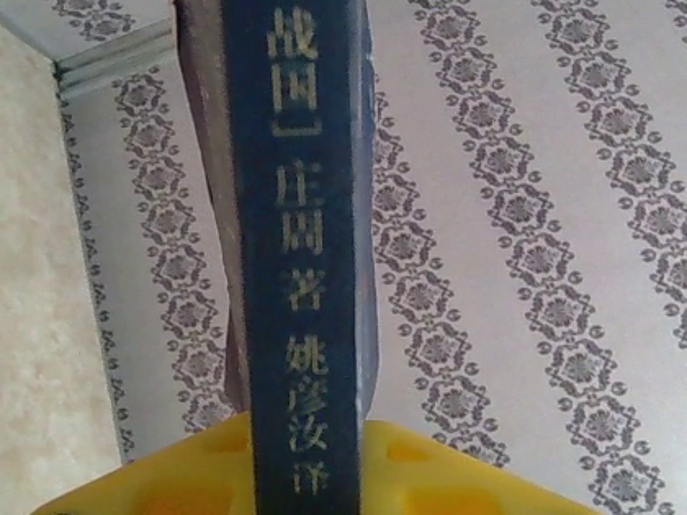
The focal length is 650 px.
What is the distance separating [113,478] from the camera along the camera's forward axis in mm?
73

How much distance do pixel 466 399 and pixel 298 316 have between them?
676 millimetres

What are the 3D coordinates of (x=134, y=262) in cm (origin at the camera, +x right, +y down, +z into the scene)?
(-25.8, 0.6, 78.8)

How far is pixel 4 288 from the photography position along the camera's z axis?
54.7 centimetres

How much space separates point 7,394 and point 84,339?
0.143 metres

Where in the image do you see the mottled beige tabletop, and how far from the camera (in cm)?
(30, 226), 61.4 cm

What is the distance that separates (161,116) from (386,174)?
1.002ft

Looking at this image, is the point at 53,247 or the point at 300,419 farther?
the point at 53,247

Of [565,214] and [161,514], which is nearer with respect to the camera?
[161,514]

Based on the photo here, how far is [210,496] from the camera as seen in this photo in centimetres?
7.3

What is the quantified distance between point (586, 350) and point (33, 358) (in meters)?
0.544

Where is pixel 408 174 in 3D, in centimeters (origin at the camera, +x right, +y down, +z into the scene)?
(7.5, -9.8, 75.1)

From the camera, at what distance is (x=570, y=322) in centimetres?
69.8

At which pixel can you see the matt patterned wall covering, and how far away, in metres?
[619,226], 0.704 metres

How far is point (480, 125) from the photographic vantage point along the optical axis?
0.746m

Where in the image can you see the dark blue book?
(301,226)

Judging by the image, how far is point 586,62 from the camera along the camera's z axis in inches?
29.03

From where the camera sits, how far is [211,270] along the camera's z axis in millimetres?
771

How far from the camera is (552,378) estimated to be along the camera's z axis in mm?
692

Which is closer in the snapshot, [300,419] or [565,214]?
[300,419]
